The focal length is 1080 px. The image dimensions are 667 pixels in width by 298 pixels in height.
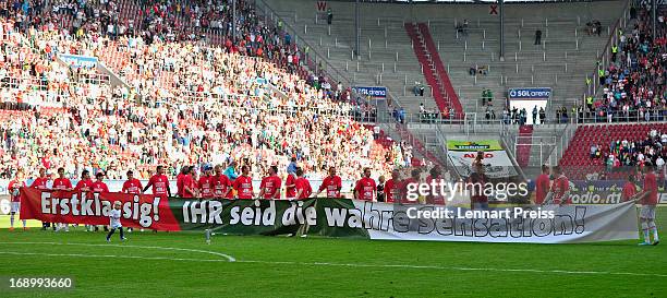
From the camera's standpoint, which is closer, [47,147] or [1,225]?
[1,225]

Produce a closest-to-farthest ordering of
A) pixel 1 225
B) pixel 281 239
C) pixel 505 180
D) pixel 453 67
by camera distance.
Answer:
pixel 281 239
pixel 1 225
pixel 505 180
pixel 453 67

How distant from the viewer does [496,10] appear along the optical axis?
7606 cm

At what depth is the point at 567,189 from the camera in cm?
2602

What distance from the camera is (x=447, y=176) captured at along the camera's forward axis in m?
41.7

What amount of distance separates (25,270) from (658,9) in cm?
6001

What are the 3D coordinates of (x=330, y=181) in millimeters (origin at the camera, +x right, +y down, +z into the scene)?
(-71, 851, 28219)

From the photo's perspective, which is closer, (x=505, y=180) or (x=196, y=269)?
(x=196, y=269)

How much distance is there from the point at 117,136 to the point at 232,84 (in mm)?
12730

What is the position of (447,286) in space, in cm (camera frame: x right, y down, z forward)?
(167, 202, 1593)

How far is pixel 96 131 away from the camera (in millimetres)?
45469

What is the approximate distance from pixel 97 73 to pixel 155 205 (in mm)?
23619

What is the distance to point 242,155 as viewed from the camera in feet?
167

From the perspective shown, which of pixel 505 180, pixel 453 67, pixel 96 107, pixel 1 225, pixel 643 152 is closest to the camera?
pixel 1 225

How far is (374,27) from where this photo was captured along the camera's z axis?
245 ft

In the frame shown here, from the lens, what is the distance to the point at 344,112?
203 ft

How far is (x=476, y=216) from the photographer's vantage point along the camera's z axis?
24.6 meters

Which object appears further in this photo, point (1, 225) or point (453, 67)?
point (453, 67)

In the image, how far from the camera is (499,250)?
22312mm

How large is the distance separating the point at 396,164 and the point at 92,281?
136 ft

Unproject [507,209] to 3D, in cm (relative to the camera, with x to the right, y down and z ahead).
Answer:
(394, 136, 2456)

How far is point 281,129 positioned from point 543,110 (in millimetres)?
19083

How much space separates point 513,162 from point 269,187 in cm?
3130
